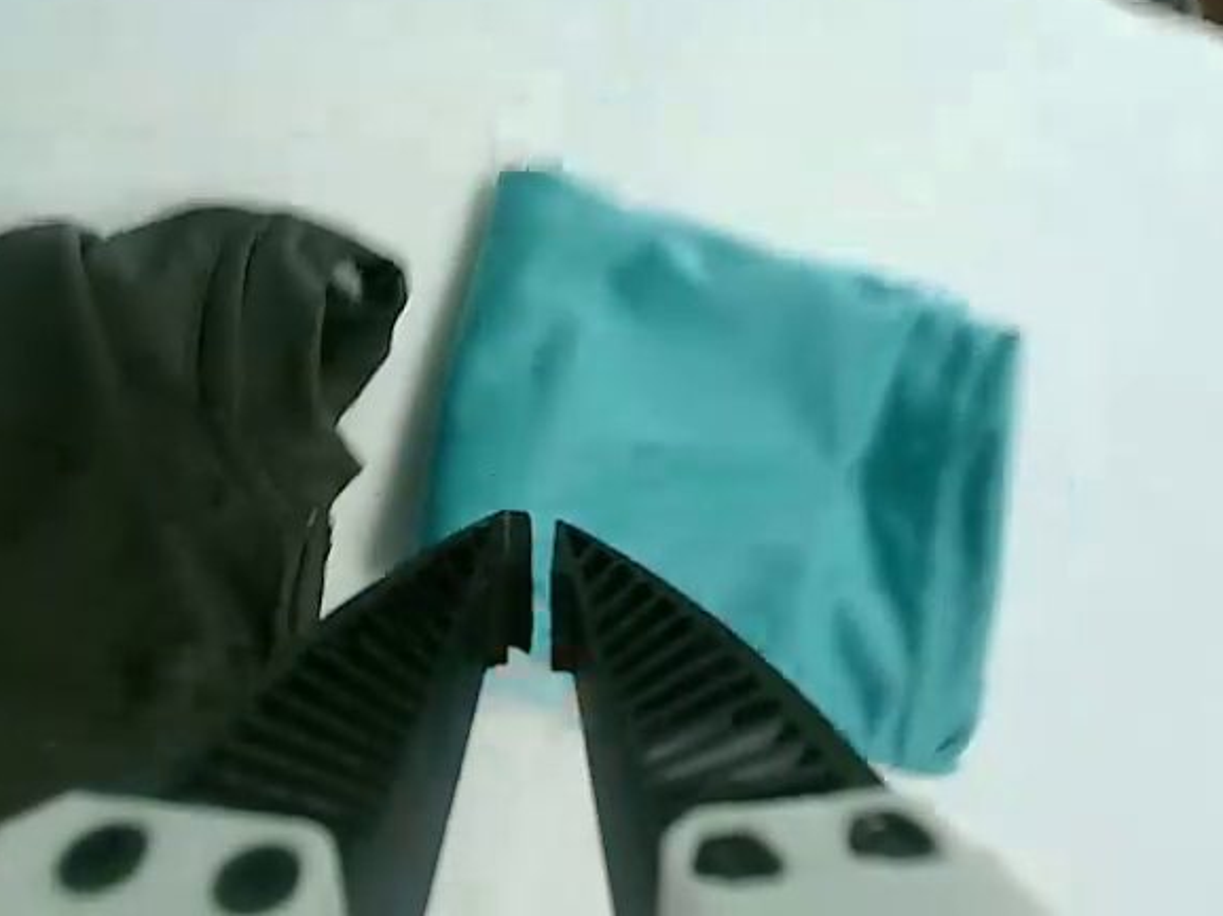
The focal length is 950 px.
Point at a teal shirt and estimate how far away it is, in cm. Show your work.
Location: (733, 430)
Edges: (443, 378), (998, 558)
Size in the image = √((998 - 443)² + (558 - 378)²) = 583 px
Actual size ≈ 15.9 cm
Distance from the camera = focal length × actual size / size in the image = 950 × 15.9 / 583 = 25.9 cm
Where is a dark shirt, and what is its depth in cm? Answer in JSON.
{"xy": [100, 493], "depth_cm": 21.7}
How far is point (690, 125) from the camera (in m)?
0.317
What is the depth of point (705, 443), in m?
0.262
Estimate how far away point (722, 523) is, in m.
0.256
